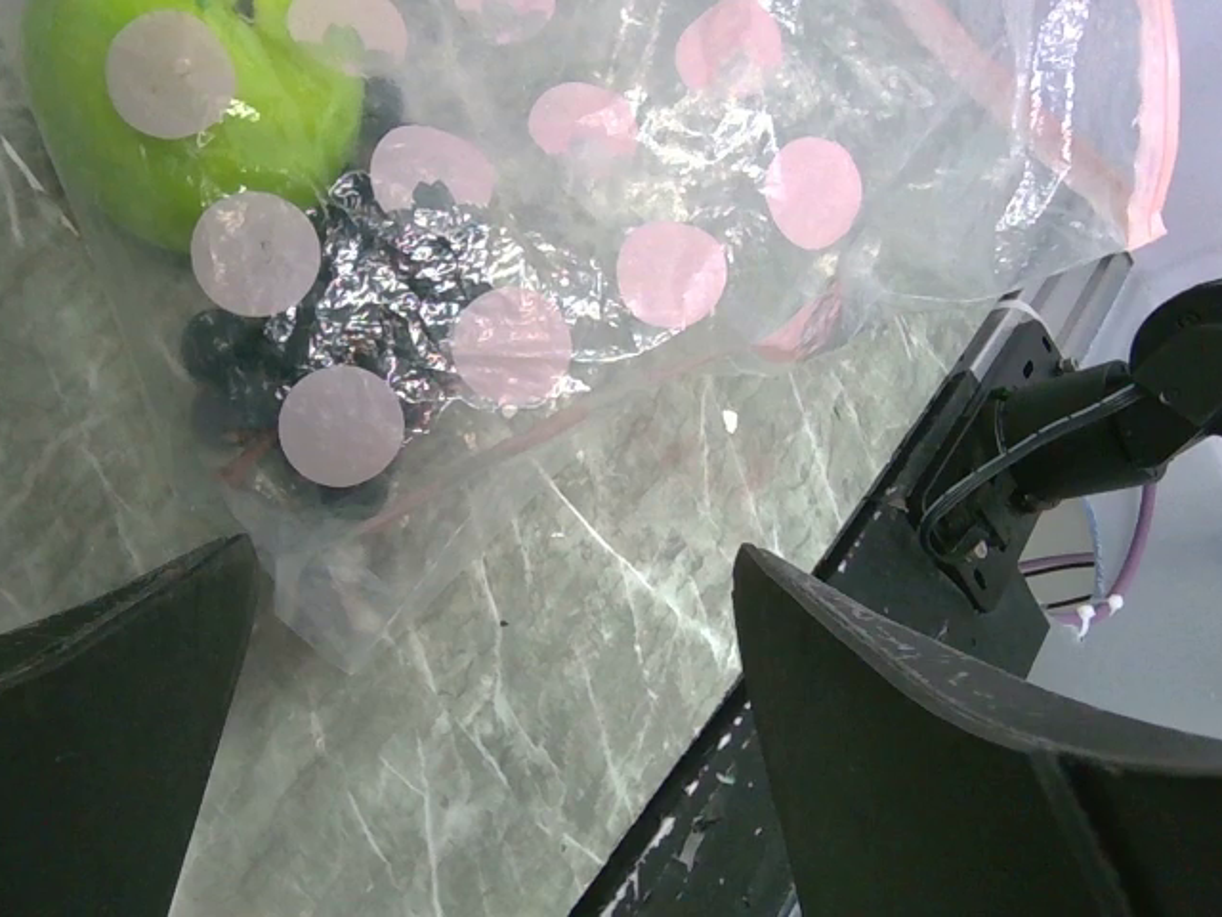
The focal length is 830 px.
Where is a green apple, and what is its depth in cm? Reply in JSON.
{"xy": [273, 148], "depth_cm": 17.2}
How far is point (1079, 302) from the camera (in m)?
0.549
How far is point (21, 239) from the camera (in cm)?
21.6
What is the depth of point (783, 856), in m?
0.302
